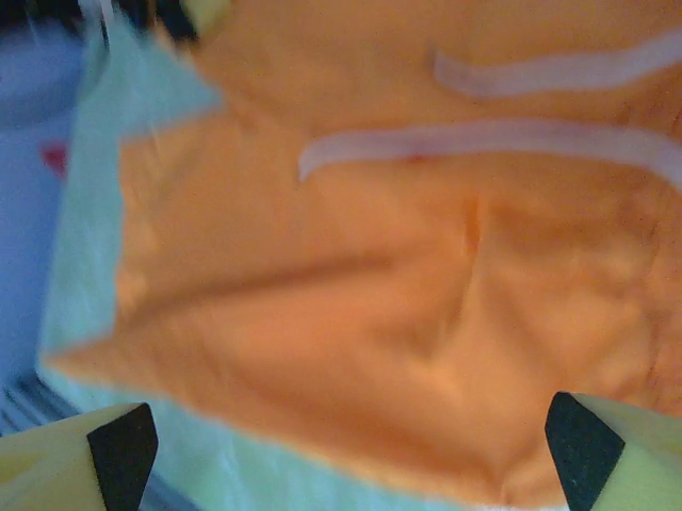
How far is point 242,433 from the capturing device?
0.335 metres

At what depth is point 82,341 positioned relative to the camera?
0.475m

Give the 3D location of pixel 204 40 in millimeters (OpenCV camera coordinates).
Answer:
(-132, -203, 388)

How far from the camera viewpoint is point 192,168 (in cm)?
38.6

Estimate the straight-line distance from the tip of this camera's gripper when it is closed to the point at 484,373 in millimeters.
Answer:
158

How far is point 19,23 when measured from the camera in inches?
19.84

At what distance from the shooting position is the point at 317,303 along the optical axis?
0.994ft

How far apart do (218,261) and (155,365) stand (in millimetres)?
105

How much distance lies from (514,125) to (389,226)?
0.313ft

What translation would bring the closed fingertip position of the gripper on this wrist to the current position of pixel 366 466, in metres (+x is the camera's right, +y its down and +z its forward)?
(0.013, 0.103, 0.181)

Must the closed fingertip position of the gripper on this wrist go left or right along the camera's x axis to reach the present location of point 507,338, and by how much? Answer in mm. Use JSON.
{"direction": "right", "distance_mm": 85}

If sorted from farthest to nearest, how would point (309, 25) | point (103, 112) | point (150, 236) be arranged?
point (103, 112), point (150, 236), point (309, 25)

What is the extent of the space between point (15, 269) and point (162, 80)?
34.5 centimetres

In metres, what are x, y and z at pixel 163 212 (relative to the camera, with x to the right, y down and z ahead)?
(-0.176, -0.043, 0.404)

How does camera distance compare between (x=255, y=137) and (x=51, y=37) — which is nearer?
(x=255, y=137)

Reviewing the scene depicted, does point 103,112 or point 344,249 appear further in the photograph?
point 103,112

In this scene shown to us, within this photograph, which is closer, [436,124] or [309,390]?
[436,124]

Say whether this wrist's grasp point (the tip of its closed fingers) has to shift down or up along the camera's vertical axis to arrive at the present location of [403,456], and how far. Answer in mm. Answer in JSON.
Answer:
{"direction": "down", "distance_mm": 87}

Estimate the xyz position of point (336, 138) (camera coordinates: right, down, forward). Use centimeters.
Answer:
(-0.6, -8.6, 30.3)

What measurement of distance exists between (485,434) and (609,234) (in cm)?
12.7

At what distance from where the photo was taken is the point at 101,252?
18.20 inches

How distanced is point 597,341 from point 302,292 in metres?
0.190

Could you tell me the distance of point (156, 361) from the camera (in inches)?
13.99

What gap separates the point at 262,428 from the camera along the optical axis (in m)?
0.320

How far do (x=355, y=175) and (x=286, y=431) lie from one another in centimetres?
19.6

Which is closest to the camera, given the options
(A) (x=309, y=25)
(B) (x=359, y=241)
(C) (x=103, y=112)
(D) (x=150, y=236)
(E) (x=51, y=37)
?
(B) (x=359, y=241)

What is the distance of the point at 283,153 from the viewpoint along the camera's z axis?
32.8 cm
